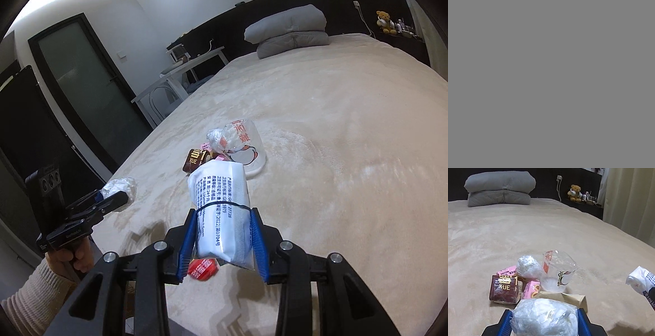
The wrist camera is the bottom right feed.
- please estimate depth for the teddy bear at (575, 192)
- Its depth is about 200.5 centimetres.
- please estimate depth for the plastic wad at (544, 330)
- Its depth is about 8.0 centimetres.
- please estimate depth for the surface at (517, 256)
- Its depth is about 41.5 centimetres.
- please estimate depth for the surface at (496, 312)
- Its depth is about 23.2 centimetres.
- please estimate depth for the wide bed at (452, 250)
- Its depth is about 39.2 centimetres.
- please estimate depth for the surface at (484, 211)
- Its depth is about 97.3 centimetres.
